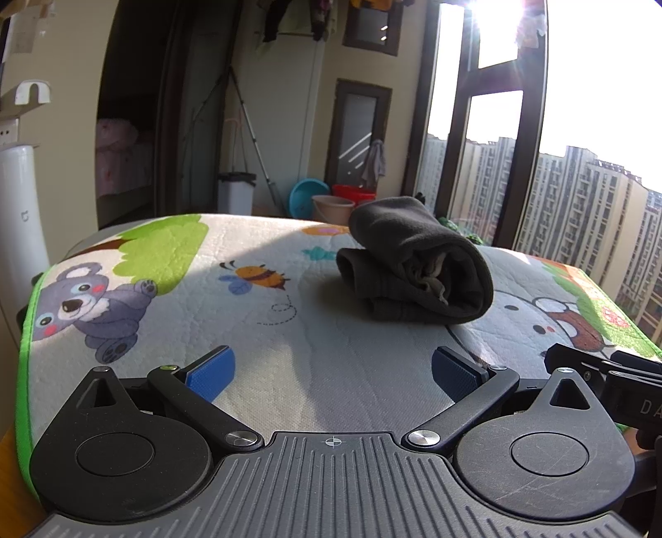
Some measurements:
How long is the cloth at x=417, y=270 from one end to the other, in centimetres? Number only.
15.6
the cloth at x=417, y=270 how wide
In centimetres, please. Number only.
9.8
